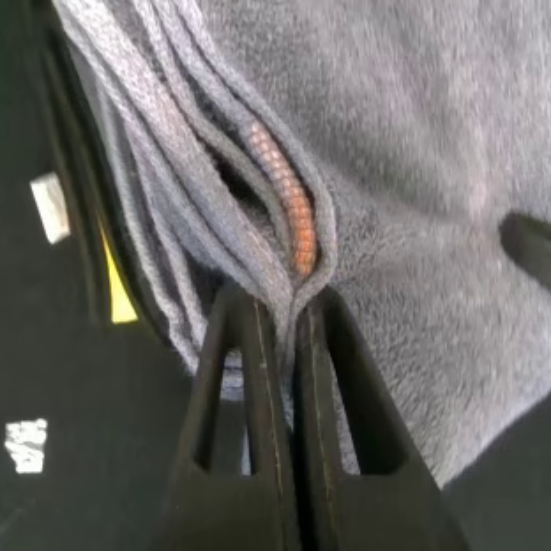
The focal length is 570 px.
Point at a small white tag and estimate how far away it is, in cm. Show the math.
Position in the image: (46, 184)
Edges: (42, 175), (61, 238)
Size in the image = sqrt((61 - 42)^2 + (238 - 175)^2) = 66 px
Real size: about 2.6 cm
Depth = focal length * real size / size in the image = 570 * 2.6 / 66 = 22.5 cm
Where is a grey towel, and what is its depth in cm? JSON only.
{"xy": [442, 106], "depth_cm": 15.2}
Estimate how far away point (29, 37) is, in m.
0.215
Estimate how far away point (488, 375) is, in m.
0.162
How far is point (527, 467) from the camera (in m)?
0.331
